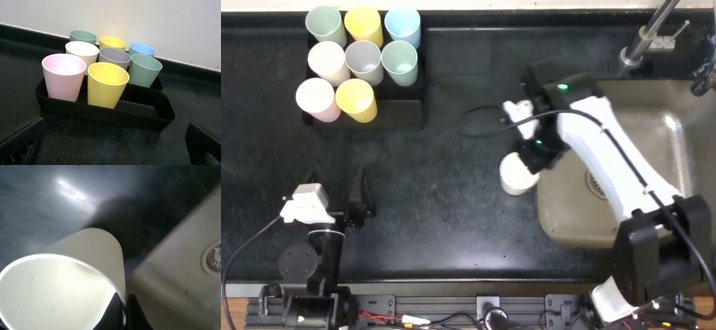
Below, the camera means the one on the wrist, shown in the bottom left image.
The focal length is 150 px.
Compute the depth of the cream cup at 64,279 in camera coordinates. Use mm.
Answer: 129 millimeters
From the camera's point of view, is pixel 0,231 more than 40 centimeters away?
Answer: No
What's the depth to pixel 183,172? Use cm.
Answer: 12.6 centimeters
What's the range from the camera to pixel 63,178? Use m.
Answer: 0.148 meters
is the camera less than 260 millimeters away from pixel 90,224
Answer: Yes
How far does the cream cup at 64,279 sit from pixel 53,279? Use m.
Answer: 0.010 meters
